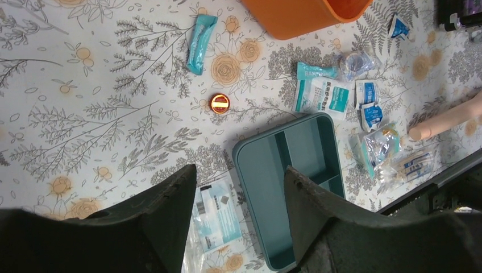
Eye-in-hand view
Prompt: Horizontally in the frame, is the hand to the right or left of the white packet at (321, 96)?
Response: Left.

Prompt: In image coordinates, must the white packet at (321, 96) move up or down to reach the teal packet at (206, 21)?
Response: Up.

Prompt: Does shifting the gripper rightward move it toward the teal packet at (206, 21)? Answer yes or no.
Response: No.

